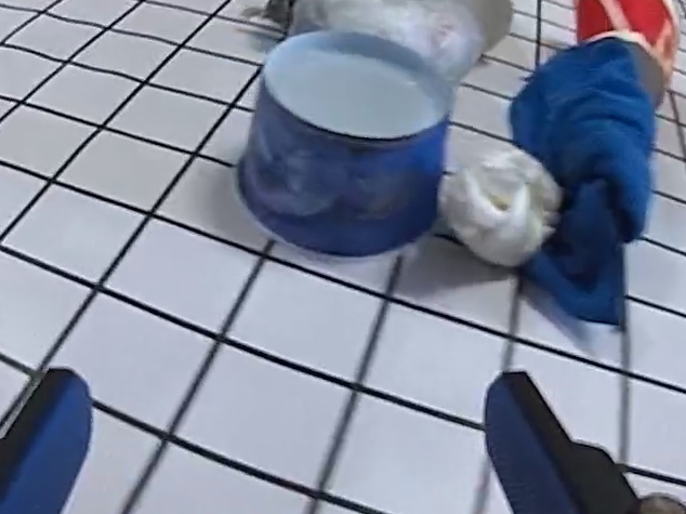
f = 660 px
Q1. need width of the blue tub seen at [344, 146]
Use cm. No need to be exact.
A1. 7 centimetres

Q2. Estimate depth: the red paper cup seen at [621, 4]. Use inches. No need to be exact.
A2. 12 inches

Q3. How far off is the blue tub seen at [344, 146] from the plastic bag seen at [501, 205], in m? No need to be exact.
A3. 0.06 metres

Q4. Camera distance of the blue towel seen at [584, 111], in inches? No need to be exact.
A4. 10 inches

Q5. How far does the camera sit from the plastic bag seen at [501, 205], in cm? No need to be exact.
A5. 22 centimetres

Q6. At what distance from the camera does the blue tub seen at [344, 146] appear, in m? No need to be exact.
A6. 0.21 metres

